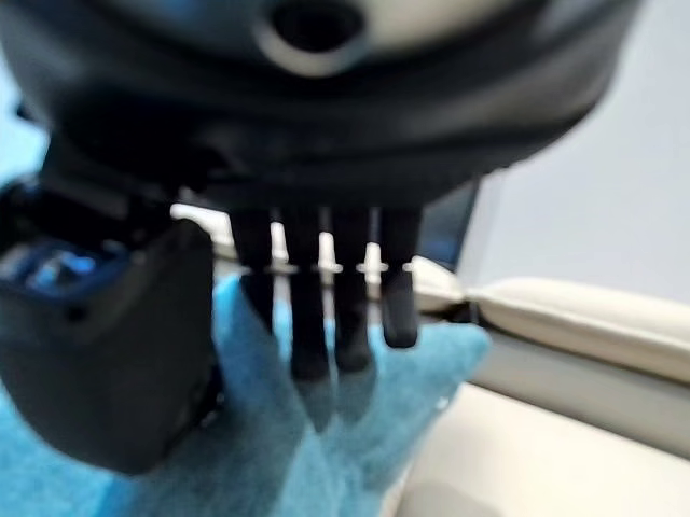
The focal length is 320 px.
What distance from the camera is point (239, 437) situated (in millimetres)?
97

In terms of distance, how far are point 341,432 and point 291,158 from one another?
11.0 centimetres

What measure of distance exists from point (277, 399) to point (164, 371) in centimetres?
4.2

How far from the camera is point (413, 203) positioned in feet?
0.279

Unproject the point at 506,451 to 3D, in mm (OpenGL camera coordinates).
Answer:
(94, -106, -190)

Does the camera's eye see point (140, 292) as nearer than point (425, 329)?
Yes

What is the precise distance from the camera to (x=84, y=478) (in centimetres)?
10.8

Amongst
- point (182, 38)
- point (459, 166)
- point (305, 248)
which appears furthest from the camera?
point (305, 248)

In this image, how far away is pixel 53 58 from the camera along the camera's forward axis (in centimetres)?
3.9

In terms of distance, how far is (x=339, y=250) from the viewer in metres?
0.109

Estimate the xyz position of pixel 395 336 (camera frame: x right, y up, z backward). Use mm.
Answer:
(16, -22, -105)

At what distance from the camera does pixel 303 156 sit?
5.3 centimetres

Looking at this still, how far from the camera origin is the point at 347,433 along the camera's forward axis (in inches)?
5.07

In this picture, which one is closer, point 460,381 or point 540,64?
point 540,64

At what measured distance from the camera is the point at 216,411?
95 millimetres

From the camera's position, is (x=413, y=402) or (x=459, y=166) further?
(x=413, y=402)

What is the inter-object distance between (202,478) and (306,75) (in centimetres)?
10.4

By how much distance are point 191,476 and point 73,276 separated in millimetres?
75

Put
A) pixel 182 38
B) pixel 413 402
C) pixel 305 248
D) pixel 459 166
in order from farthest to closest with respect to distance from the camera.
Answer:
pixel 413 402, pixel 305 248, pixel 459 166, pixel 182 38

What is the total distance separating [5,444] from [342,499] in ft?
0.397

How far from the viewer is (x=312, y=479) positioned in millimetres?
103

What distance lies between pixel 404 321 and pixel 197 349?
62 millimetres

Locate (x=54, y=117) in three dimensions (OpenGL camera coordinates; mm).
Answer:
(-39, 21, -44)
